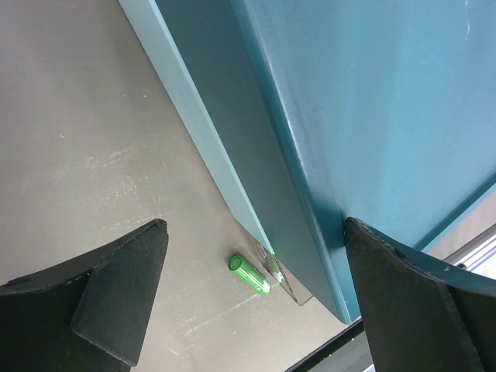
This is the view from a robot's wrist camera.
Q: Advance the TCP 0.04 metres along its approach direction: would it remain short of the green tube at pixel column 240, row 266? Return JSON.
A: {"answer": true}
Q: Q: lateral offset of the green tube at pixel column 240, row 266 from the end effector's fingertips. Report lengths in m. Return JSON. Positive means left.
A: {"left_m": 0.014}
